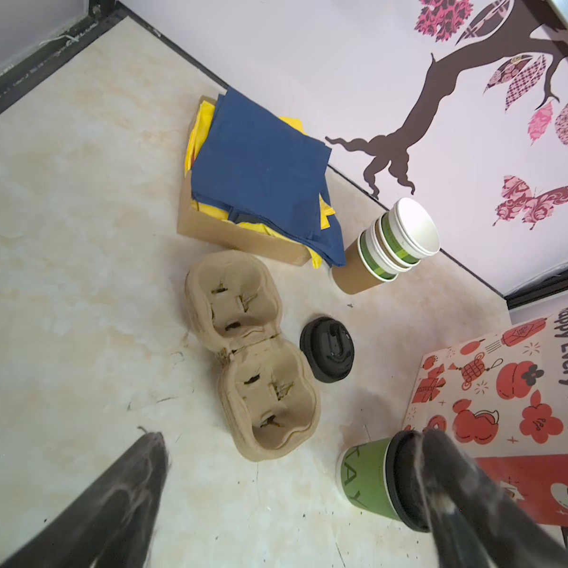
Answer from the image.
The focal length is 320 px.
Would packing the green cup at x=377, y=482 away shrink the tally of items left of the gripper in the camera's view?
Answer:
no
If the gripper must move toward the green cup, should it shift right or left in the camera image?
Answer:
right
